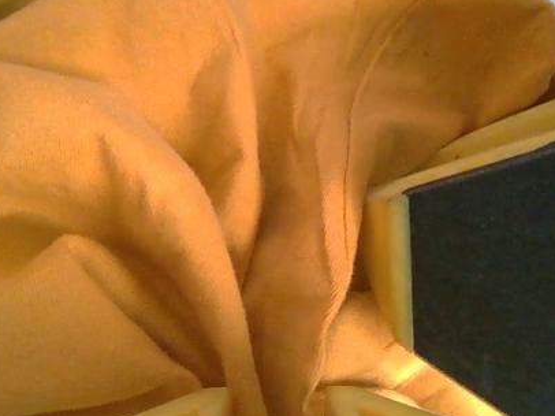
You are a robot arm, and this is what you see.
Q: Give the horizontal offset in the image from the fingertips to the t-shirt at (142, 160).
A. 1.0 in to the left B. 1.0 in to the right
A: A
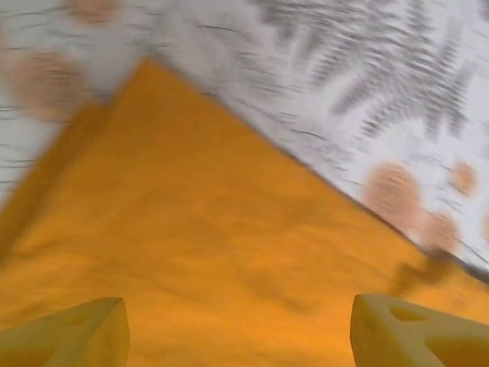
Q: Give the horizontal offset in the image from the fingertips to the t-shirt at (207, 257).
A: 0.5 in to the left
